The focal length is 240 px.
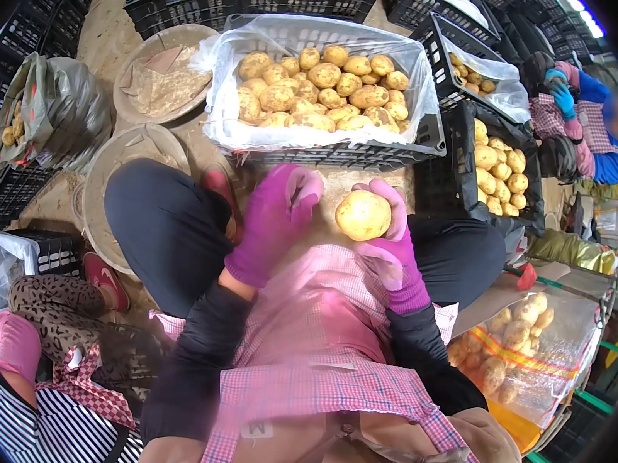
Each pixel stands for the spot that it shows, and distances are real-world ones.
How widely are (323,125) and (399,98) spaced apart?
26.9cm

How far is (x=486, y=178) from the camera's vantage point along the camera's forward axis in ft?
1.849

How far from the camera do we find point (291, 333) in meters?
0.332

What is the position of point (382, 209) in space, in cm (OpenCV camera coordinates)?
(8.7, -2.6, 27.0)

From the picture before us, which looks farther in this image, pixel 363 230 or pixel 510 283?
pixel 510 283

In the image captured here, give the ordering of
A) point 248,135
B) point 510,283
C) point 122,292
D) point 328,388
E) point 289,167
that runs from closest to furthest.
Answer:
point 328,388 → point 289,167 → point 248,135 → point 510,283 → point 122,292

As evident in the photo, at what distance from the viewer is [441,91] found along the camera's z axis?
0.537 m

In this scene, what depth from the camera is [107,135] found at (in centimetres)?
50.5

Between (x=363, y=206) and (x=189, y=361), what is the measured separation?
29.1 cm

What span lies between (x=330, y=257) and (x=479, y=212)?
0.390 m

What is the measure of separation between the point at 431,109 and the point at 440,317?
450mm

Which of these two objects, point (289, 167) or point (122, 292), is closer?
point (289, 167)

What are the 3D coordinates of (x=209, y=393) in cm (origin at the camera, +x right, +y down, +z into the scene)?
(-10.8, 18.1, 20.3)

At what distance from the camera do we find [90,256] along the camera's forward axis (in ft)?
1.734

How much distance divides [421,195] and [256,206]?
0.665 meters

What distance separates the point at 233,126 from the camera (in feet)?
1.205

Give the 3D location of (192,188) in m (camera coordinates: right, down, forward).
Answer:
(-0.160, -0.060, 0.298)

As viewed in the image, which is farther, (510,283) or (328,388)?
(510,283)

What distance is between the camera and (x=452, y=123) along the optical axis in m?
0.512

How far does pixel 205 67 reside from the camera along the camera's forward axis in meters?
0.379

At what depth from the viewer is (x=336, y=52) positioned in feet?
1.558

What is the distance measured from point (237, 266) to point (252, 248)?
2.9 centimetres

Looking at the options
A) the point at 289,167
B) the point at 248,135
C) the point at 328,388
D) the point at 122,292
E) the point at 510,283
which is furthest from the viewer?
the point at 122,292
